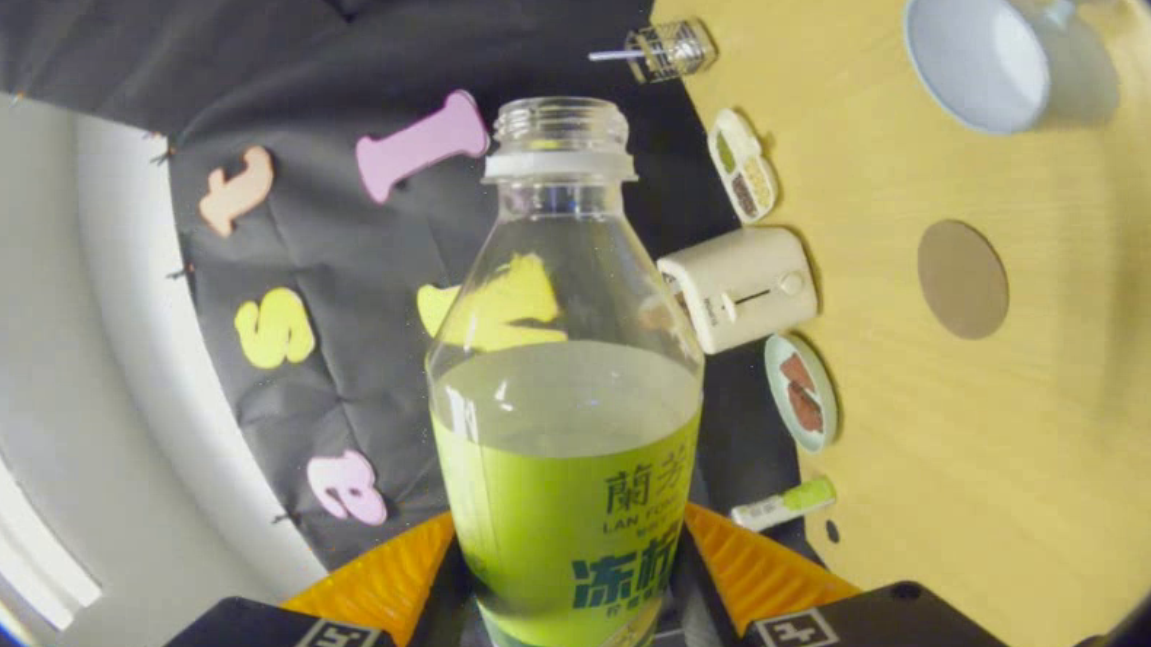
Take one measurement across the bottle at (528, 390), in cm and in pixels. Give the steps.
Real size ≈ 5.7 cm
Endpoints: (428, 384), (699, 402)
Size in the image = √((699 − 428)² + (402 − 384)²) = 272 px
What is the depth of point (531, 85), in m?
0.767
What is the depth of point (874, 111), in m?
0.299
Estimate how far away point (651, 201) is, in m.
0.786
